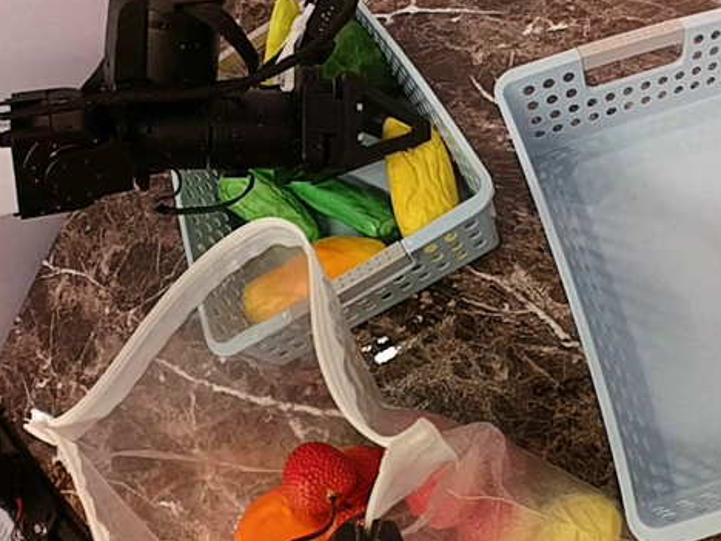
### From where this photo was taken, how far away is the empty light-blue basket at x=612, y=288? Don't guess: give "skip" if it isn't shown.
Around 12.7 inches.

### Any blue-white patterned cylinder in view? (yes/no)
No.

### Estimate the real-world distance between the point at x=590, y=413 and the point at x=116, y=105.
Around 13.6 inches.

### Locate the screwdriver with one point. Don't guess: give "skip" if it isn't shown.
skip

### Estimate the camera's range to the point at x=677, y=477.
Around 10.3 inches.

